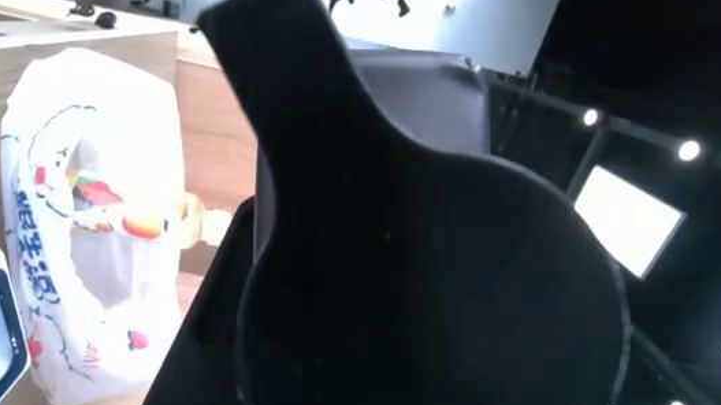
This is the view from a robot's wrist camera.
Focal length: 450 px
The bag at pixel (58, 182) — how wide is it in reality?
I'd put it at 15.9 centimeters.
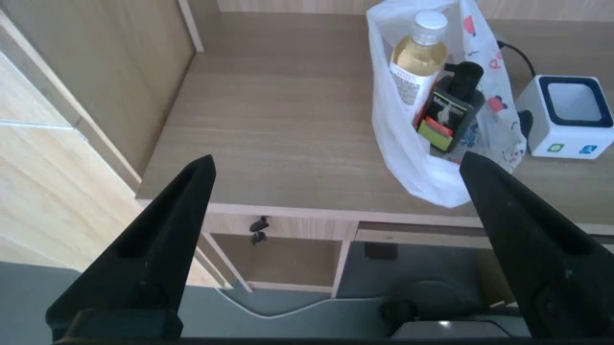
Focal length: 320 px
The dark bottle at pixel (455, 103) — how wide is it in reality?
I'd put it at 6.0 centimeters.
